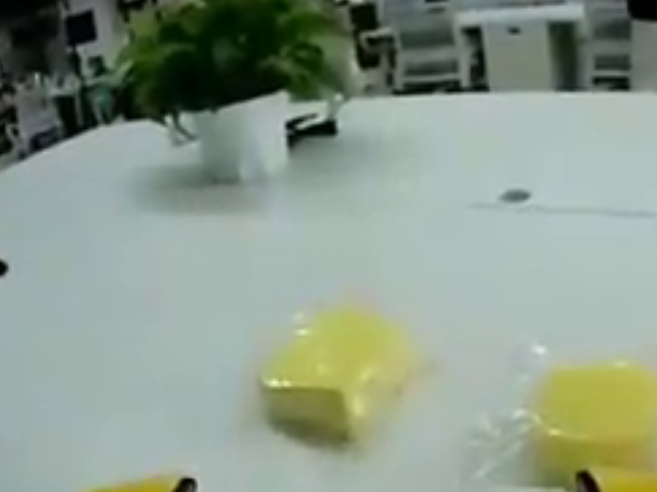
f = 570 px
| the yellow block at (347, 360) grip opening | 101 millimetres. |
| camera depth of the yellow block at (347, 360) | 362 millimetres. |
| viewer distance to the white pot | 861 millimetres. |
